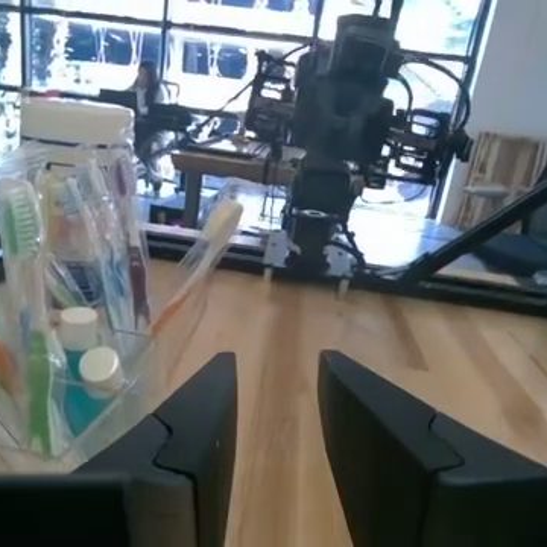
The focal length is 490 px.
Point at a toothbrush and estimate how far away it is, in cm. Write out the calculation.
Pixel: (18, 219)
Edges: (17, 182), (54, 454)
Size in pixels = √((54 - 17)² + (454 - 182)²) = 275 px
Real size ≈ 13.1 cm
Distance = focal length · real size / size in pixels = 490 · 13.1 / 275 = 23.3 cm
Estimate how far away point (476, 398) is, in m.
0.456
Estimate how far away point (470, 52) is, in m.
4.062
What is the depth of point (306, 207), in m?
0.672
